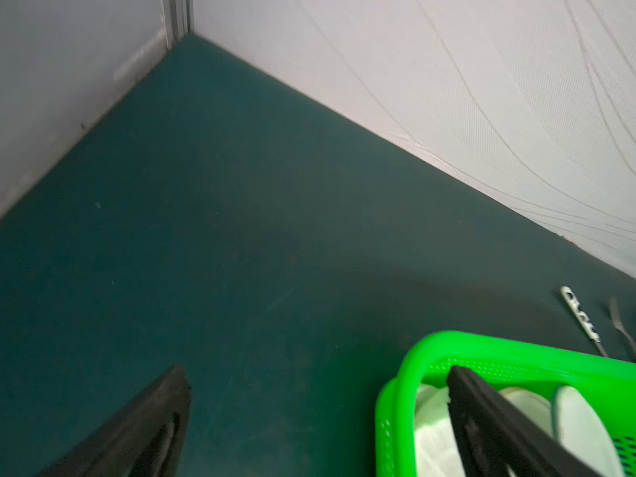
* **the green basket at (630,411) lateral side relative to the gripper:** Right.
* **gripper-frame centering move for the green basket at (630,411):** Right by 36 centimetres, then down by 22 centimetres.
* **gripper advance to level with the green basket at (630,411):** 12 centimetres.
